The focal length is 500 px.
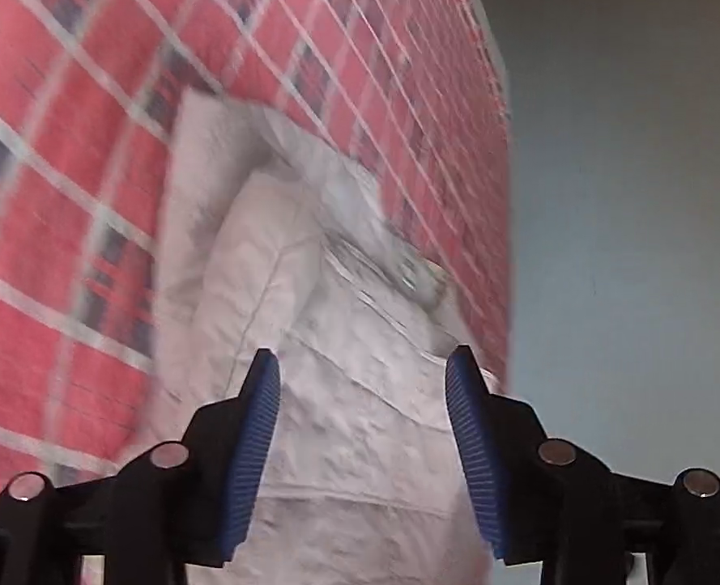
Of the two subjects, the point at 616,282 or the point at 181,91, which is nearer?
the point at 181,91

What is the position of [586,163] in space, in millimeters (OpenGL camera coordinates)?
(729, 397, -1434)

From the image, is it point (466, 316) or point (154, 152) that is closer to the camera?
point (154, 152)

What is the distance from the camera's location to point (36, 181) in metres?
0.153

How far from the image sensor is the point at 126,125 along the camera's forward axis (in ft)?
0.626

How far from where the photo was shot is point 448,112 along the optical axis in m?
0.621

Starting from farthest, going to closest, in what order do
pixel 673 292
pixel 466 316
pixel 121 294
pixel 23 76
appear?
pixel 673 292 > pixel 466 316 > pixel 121 294 > pixel 23 76

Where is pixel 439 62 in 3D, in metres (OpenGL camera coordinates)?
(0.109, 0.310, -0.616)

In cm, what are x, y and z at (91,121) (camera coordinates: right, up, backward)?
(-11.2, 6.7, -17.4)

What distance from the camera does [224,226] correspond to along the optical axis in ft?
0.693

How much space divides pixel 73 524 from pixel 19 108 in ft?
0.499

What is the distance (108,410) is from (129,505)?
0.135 m

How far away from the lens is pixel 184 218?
0.657 feet

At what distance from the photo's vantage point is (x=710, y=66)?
134.5 centimetres

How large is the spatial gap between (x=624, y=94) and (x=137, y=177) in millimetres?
1758

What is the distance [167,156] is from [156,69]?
4.3cm

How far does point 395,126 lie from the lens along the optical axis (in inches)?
17.77

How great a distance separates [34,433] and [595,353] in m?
1.290

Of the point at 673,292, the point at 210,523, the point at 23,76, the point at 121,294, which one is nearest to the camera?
the point at 210,523

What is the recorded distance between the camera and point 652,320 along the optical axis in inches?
45.73

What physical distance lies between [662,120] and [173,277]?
1.691m

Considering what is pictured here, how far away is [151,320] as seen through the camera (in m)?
0.205

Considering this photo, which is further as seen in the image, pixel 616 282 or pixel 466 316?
pixel 616 282
